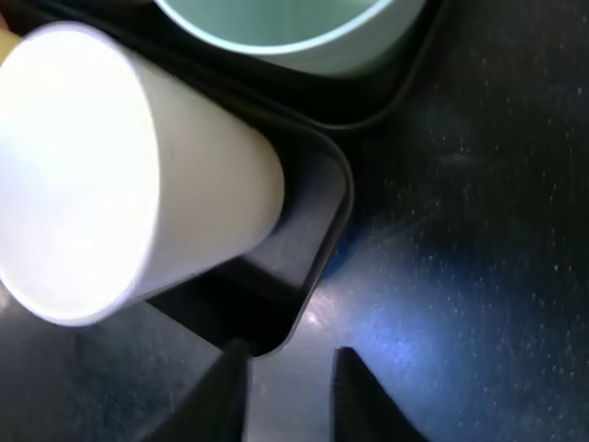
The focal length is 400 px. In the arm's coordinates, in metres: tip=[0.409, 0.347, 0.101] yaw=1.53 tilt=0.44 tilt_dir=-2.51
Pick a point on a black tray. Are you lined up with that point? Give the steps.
Black tray: at (311, 246)
Going straight down, the gripper lands at: (349, 272)
Gap right in the picture ≈ -0.018 m
Gap up in the picture ≈ 0.010 m
Picture right, in the arm's axes = (cos(yaw), sin(yaw)) = (cos(1.53), sin(1.53)) = (0.041, 0.999)
Picture up, in the arm's axes = (-sin(yaw), cos(yaw)) = (-0.999, 0.041)
Move = gap right × picture right + gap up × picture up = -0.018 × (0.041, 0.999) + 0.010 × (-0.999, 0.041) = (-0.011, -0.018) m
Target = tip + move = (0.409, 0.347) + (-0.011, -0.018) = (0.398, 0.329) m
Distance to move = √((-0.011)² + (-0.018)²) = 0.021 m
Lined up (within 0.02 m)? 0.021 ≥ 0.02, so no
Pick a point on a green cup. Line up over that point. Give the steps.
Green cup: at (281, 25)
Going straight down, the gripper lands at: (349, 272)
Gap right in the picture ≈ -0.033 m
Gap up in the picture ≈ 0.107 m
Picture right, in the arm's axes = (cos(yaw), sin(yaw)) = (cos(1.53), sin(1.53)) = (0.041, 0.999)
Picture up, in the arm's axes = (-sin(yaw), cos(yaw)) = (-0.999, 0.041)
Move = gap right × picture right + gap up × picture up = -0.033 × (0.041, 0.999) + 0.107 × (-0.999, 0.041) = (-0.108, -0.029) m
Target = tip + move = (0.409, 0.347) + (-0.108, -0.029) = (0.301, 0.318) m
Distance to move = √((-0.108)² + (-0.029)²) = 0.112 m
Already lined up (within 0.02 m)? 0.112 ≥ 0.02, so no
